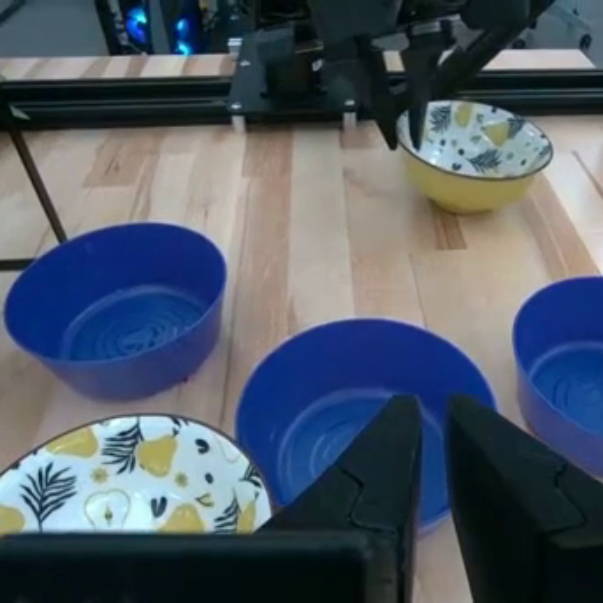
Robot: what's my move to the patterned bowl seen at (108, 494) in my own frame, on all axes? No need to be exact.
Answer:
137 mm left / 108 mm down / 120 mm forward
